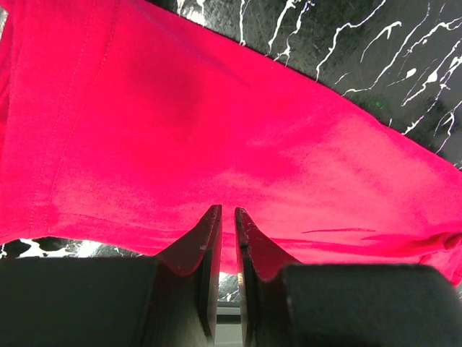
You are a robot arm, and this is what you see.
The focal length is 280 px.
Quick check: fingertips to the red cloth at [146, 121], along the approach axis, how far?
3.2cm

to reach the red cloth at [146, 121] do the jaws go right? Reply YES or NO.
NO

